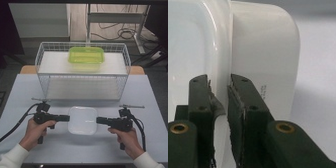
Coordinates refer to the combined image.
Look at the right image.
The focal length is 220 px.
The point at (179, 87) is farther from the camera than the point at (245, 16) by 42 millimeters.
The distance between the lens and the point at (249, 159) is 81 millimeters.
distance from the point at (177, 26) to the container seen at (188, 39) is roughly 19 millimeters
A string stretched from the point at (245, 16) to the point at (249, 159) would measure 85 millimeters.
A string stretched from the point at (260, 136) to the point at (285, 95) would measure 91 millimeters.
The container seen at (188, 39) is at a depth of 155 millimeters.
